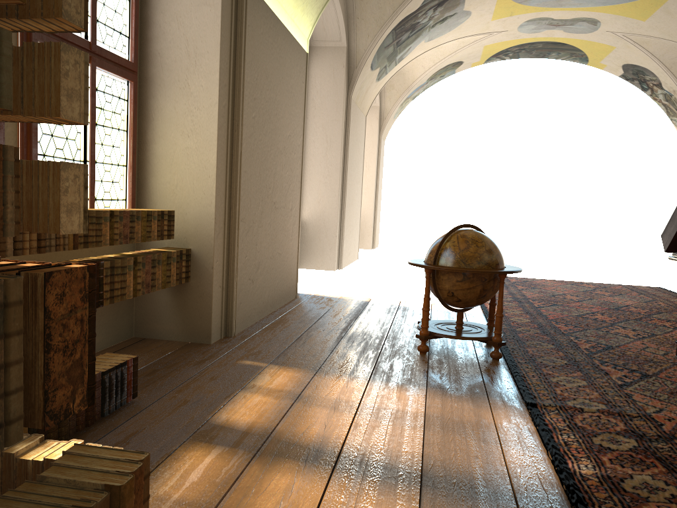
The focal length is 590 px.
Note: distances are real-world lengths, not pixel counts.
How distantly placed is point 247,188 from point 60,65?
4886mm

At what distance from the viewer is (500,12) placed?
16.6m

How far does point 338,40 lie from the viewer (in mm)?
13489

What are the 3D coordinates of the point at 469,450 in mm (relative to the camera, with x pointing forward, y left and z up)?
(3907, -875, -1228)

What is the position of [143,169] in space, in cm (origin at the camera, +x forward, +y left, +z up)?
(632, 210, 104)

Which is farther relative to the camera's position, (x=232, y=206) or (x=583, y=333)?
(x=583, y=333)

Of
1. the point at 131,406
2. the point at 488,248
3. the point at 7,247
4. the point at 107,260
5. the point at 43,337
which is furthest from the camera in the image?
the point at 488,248

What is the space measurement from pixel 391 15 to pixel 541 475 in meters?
11.8

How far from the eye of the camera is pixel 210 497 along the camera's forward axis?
310cm

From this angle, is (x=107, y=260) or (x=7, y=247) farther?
(x=107, y=260)

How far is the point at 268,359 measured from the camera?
5884mm

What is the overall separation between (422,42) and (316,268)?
7318 millimetres

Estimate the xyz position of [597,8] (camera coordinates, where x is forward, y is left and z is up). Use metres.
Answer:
(16.50, -7.30, 7.23)

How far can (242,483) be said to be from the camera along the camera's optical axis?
10.7 feet

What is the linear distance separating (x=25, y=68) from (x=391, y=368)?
14.5ft

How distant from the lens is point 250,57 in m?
6.72

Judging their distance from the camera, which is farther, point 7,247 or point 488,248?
point 488,248

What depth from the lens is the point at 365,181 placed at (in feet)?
71.0

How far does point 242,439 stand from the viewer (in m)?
3.88

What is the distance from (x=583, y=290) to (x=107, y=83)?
10.7 meters

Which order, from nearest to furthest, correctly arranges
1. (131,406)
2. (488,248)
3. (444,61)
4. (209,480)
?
(209,480), (131,406), (488,248), (444,61)

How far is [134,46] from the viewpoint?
5.98 metres

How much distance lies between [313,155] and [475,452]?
10.9m
